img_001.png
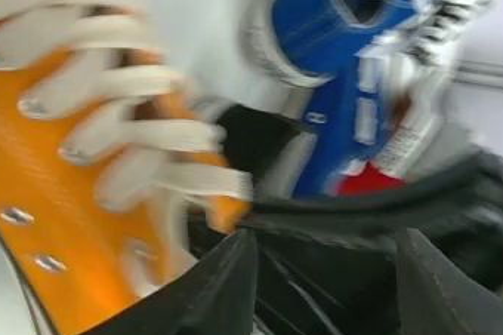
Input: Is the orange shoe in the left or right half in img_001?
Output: left
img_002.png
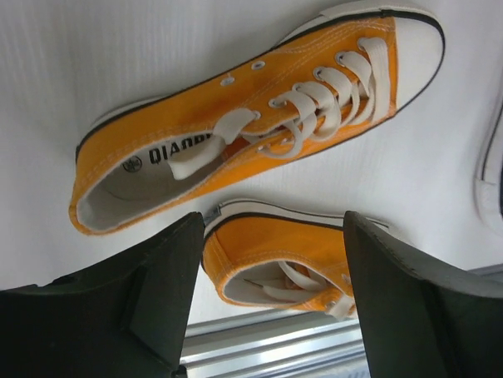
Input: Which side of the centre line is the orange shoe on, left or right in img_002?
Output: right
